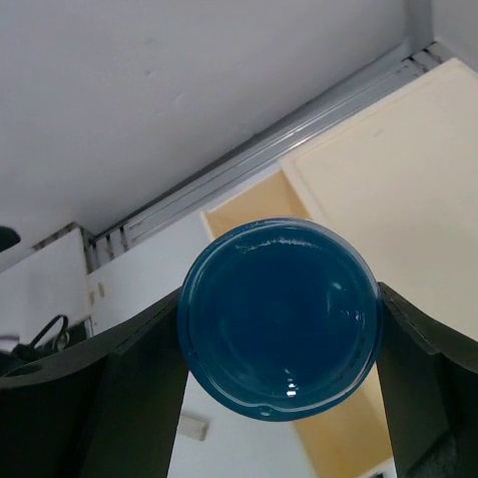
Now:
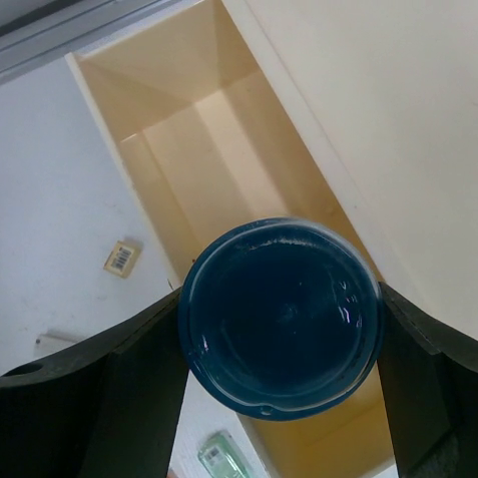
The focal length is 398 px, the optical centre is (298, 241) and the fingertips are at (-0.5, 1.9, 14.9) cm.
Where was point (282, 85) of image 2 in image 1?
[314, 217]
